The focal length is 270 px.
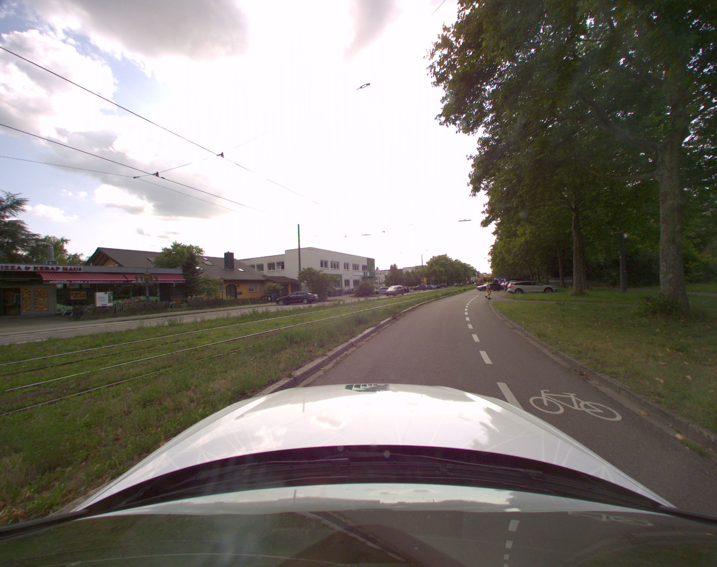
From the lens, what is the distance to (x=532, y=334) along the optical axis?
23.6 feet

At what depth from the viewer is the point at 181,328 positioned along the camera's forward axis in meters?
11.1

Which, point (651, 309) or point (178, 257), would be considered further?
point (178, 257)

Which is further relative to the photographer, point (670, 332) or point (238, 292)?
point (238, 292)

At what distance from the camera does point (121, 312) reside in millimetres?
20943

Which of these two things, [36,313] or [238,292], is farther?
[238,292]

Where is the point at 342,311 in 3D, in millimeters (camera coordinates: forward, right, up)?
(16792, -1352, -1827)

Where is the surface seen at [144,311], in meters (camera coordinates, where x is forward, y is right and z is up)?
(22.30, -18.17, -2.41)

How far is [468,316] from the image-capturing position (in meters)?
11.7

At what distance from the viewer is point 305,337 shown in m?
6.80

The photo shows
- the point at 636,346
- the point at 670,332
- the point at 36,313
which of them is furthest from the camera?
the point at 36,313

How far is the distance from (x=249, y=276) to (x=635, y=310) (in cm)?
4216

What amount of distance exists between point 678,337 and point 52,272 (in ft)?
112

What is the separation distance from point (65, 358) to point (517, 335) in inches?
469

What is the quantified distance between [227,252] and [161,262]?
13.1 m

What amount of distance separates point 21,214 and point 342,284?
50242mm

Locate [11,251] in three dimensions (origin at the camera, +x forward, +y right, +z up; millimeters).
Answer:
(34655, -45513, 3914)

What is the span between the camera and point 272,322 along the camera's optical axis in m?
12.7

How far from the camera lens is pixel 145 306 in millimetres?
22322

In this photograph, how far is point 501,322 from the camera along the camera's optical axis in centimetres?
1003

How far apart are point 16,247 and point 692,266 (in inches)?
3009

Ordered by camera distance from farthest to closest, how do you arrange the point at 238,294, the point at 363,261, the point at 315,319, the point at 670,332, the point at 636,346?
the point at 363,261 > the point at 238,294 > the point at 315,319 > the point at 670,332 > the point at 636,346

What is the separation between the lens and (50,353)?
725 cm
